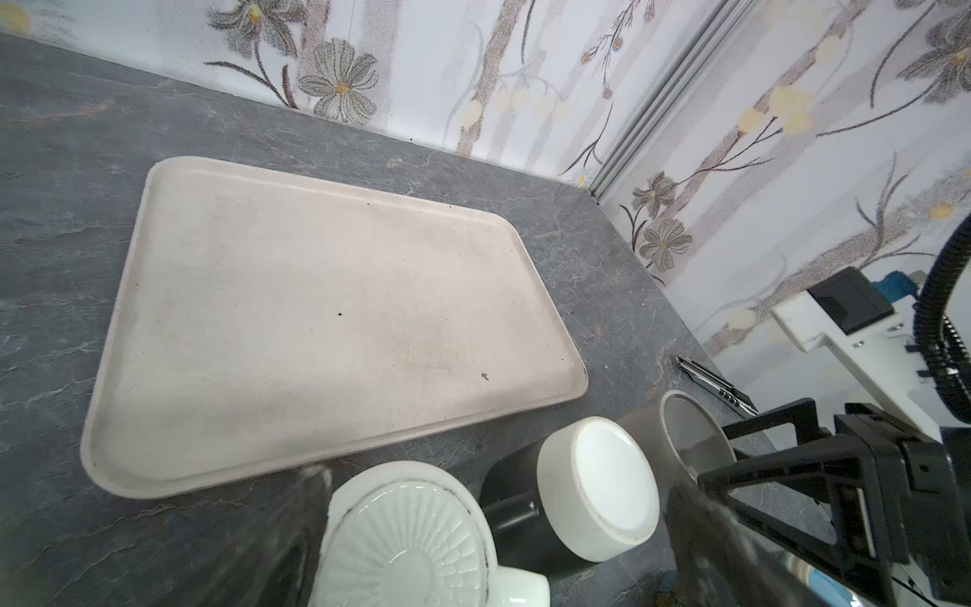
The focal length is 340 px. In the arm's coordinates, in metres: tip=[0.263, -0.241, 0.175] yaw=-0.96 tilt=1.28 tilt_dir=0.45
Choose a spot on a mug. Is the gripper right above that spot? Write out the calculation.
Mug: pixel (571, 507)
Spot straight below the gripper: (403, 553)
Gap right in the image ≈ 0.081 m
Gap up in the image ≈ 0.021 m
Image right, in the arm's axes = (cos(yaw), sin(yaw)) = (cos(-0.96), sin(-0.96)) = (0.574, -0.819)
Image up, in the arm's axes = (-sin(yaw), cos(yaw)) = (0.819, 0.574)
Move = gap right × image right + gap up × image up = 0.081 × (0.574, -0.819) + 0.021 × (0.819, 0.574) = (0.064, -0.054) m
Goal = tip + move = (0.263, -0.241) + (0.064, -0.054) = (0.327, -0.295) m
Length of the move = √(0.064² + (-0.054)²) = 0.084 m
Lined up (within 0.02 m)? 0.084 ≥ 0.02, so no
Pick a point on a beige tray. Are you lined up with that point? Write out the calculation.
Beige tray: pixel (332, 319)
Spot straight below the gripper: (403, 553)
Gap right in the image ≈ -0.065 m
Gap up in the image ≈ 0.160 m
Image right, in the arm's axes = (cos(yaw), sin(yaw)) = (cos(-0.96), sin(-0.96)) = (0.574, -0.819)
Image up, in the arm's axes = (-sin(yaw), cos(yaw)) = (0.819, 0.574)
Move = gap right × image right + gap up × image up = -0.065 × (0.574, -0.819) + 0.160 × (0.819, 0.574) = (0.094, 0.145) m
Goal = tip + move = (0.263, -0.241) + (0.094, 0.145) = (0.357, -0.096) m
Length of the move = √(0.094² + 0.145²) = 0.173 m
Lined up (within 0.02 m)? 0.173 ≥ 0.02, so no
